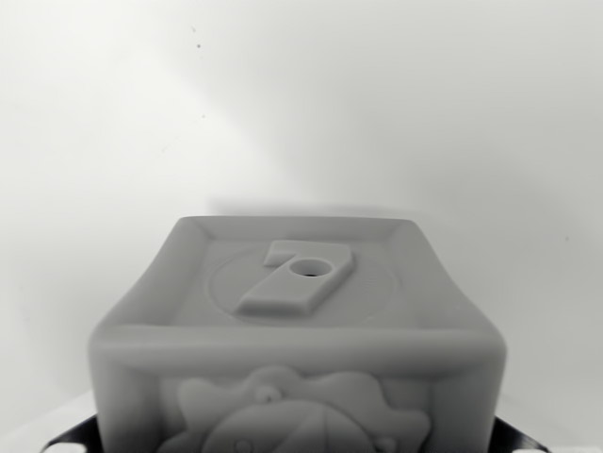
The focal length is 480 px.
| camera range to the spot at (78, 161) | 12.6 cm. |
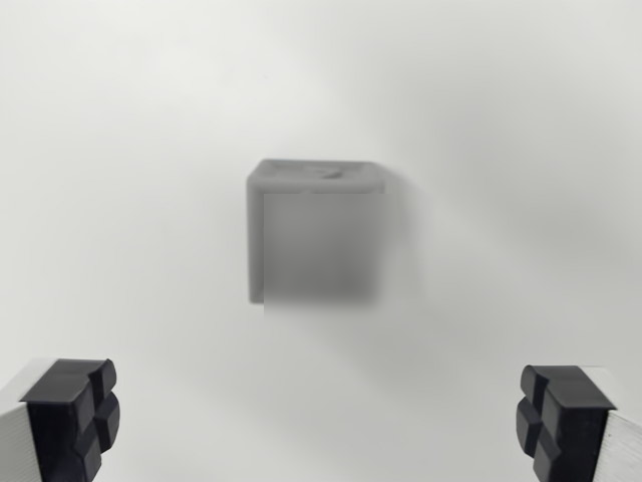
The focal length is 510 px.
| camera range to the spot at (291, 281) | 21.0 cm. |
